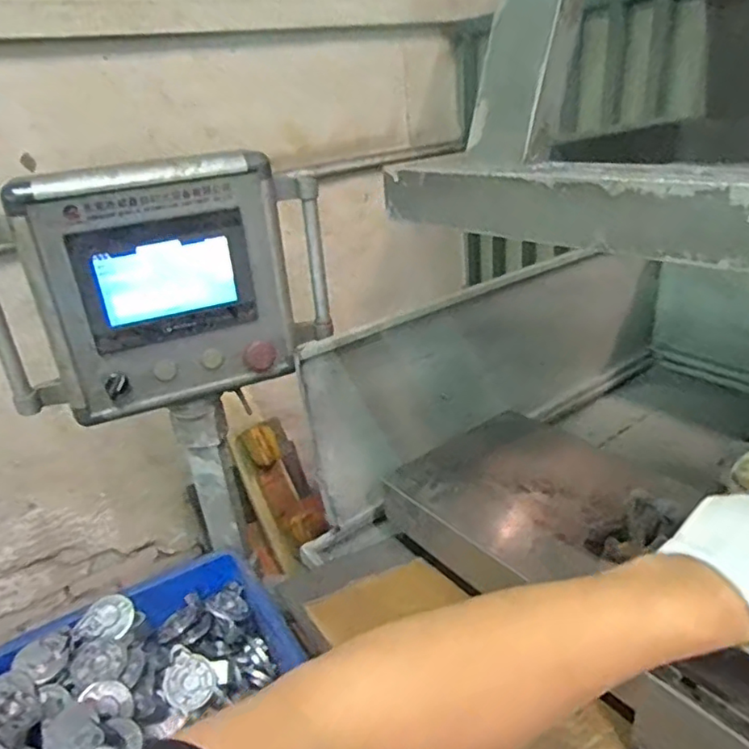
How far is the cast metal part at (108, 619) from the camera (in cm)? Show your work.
Opposite edges: (77, 621), (135, 621)
True size ~ 7.6 cm
Apparent size = 135 - 77 = 58 px
Focal length ~ 590 px
Distance = focal length * true size / apparent size = 590 * 7.6 / 58 = 77.3 cm
